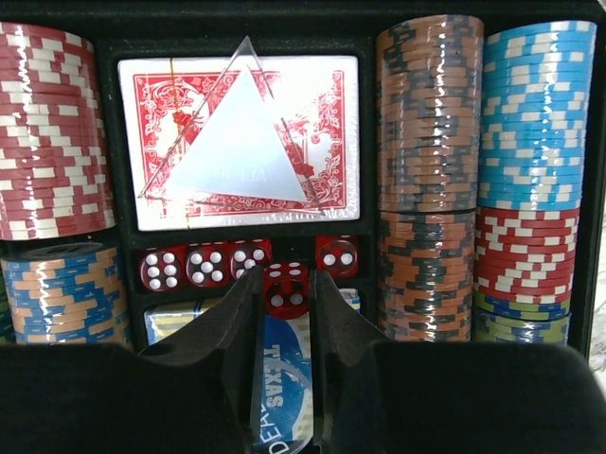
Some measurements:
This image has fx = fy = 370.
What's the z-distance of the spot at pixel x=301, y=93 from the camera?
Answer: Approximately 0.145 meters.
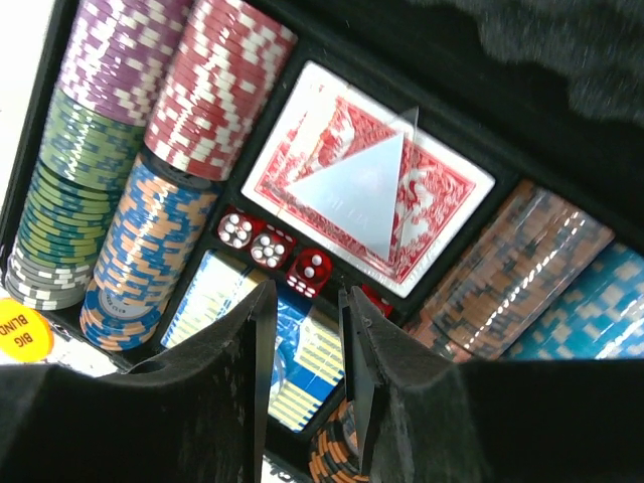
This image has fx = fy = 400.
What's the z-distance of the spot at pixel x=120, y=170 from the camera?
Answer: Approximately 0.180 meters.
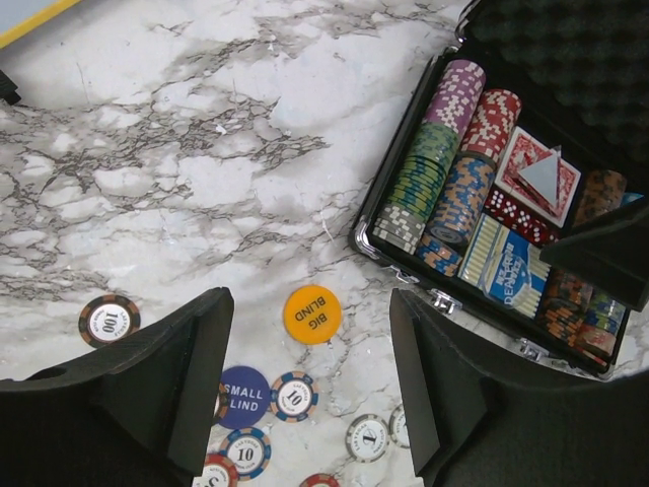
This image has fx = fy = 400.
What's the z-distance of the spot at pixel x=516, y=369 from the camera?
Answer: Approximately 0.073 meters.
